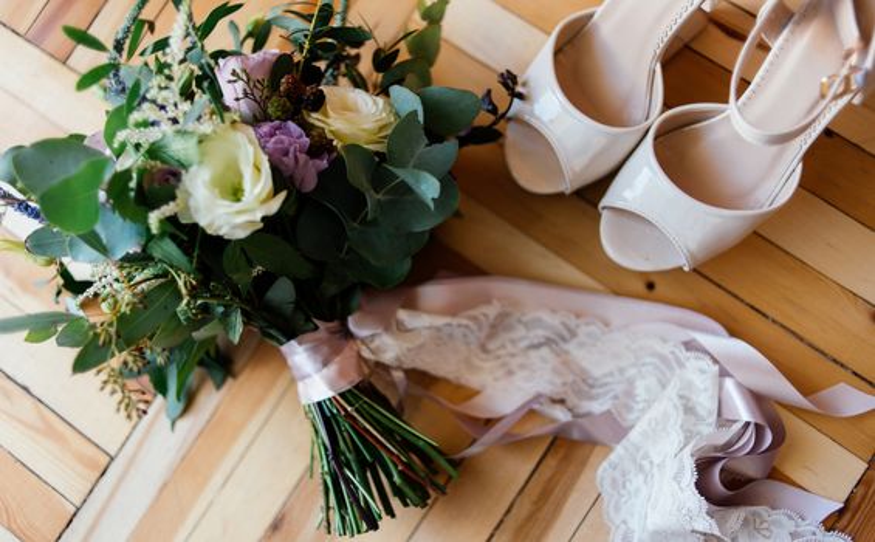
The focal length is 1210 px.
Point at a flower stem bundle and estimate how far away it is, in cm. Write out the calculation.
Location: (370, 460)
Edge pixels: (333, 397), (394, 516)
Size in the image = √((394 - 333)² + (516 - 397)²) = 134 px
True size ≈ 9.7 cm
Depth = focal length × true size / size in the image = 1210 × 9.7 / 134 = 87.6 cm
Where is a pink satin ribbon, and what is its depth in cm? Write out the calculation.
Location: (604, 426)
Edge pixels: (367, 296), (874, 408)
Size in the image = √((874 - 367)² + (408 - 296)²) = 519 px
True size ≈ 39.1 cm
Depth = focal length × true size / size in the image = 1210 × 39.1 / 519 = 91.2 cm
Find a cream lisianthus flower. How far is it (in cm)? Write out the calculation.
Location: (229, 185)
Edge pixels: (220, 236), (239, 124)
Size in the image = √((239 - 220)² + (236 - 124)²) = 114 px
True size ≈ 6.3 cm
Depth = focal length × true size / size in the image = 1210 × 6.3 / 114 = 66.9 cm
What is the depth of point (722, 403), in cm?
90.1
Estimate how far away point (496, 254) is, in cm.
96.2
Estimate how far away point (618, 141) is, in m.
0.90
